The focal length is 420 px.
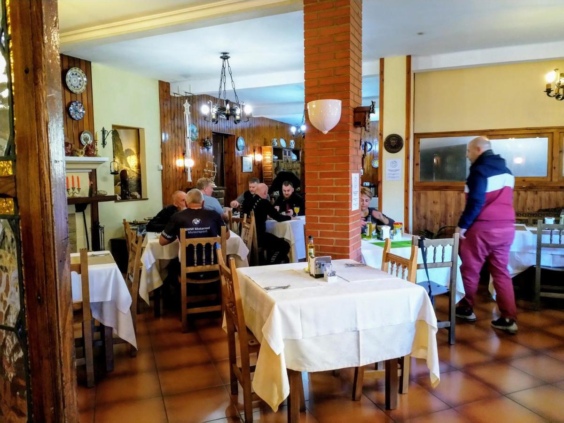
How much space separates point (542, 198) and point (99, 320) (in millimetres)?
6216

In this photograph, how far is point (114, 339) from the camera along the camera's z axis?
332 cm

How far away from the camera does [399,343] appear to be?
232cm

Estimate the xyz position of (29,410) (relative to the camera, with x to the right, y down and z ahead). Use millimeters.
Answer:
(-734, 578, 1218)

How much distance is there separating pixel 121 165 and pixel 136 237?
13.0ft

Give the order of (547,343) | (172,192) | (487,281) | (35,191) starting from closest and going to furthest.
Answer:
(35,191), (547,343), (487,281), (172,192)

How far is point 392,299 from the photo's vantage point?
2.27m

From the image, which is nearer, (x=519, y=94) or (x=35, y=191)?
(x=35, y=191)

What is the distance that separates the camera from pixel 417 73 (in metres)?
6.63

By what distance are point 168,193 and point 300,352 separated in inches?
248

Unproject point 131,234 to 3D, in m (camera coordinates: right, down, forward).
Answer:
(-1.33, 0.20, 3.72)

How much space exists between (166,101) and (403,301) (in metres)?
6.71

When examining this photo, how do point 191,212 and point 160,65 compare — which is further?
point 160,65

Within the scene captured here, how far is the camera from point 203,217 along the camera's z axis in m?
4.01

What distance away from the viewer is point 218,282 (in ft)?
13.6

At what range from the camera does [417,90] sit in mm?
6695

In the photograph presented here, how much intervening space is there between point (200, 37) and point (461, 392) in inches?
190

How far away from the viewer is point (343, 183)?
11.8 feet

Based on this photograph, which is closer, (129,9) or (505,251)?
(505,251)

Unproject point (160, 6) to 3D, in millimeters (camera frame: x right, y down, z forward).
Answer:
(-1268, -2144, 4391)

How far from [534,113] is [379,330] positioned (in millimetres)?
5494

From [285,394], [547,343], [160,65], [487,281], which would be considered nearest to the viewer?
[285,394]

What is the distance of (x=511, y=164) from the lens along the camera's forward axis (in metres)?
6.39
